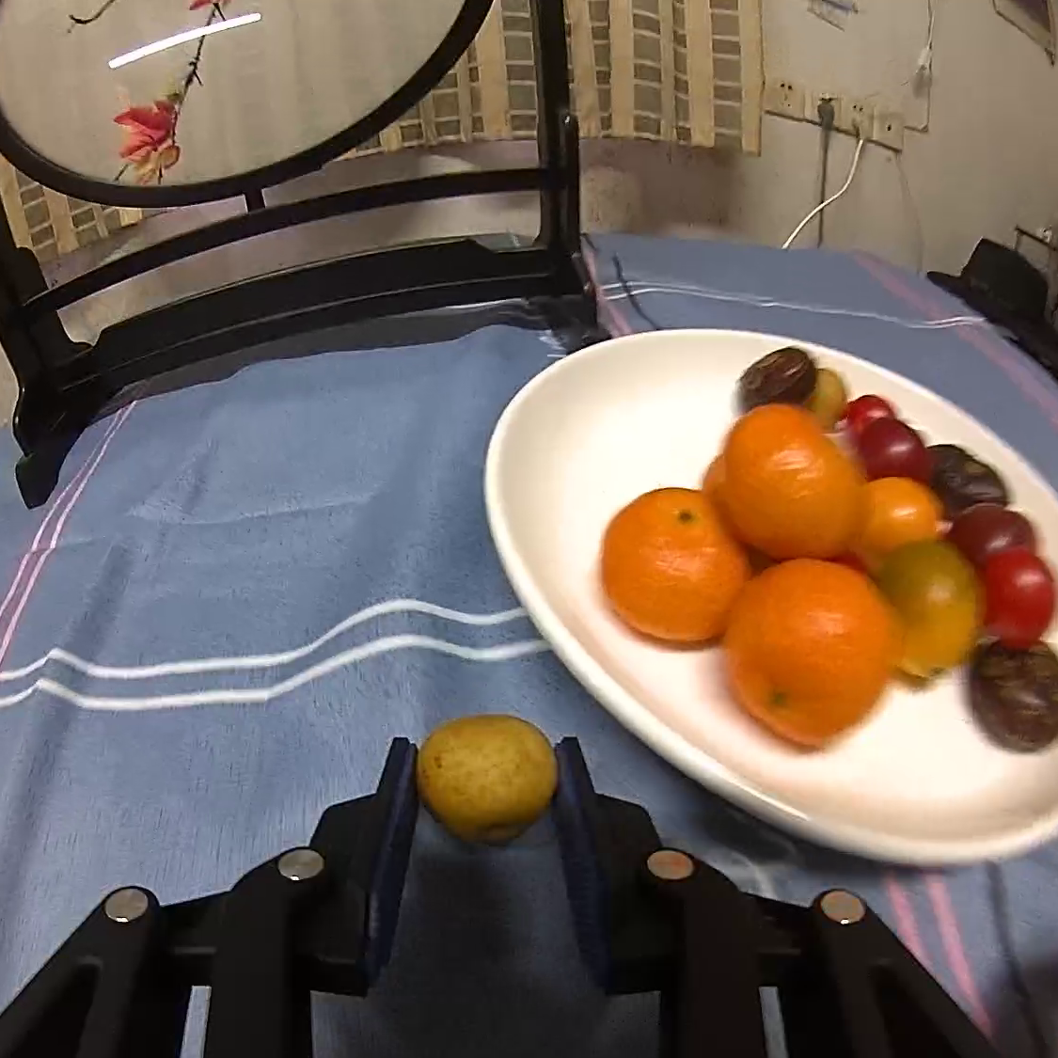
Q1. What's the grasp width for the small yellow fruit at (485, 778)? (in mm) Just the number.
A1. 28

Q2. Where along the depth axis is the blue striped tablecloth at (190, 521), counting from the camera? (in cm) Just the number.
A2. 22.5

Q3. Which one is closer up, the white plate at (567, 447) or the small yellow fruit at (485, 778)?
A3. small yellow fruit

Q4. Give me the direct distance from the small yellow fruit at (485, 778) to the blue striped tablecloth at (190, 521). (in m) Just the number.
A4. 0.187

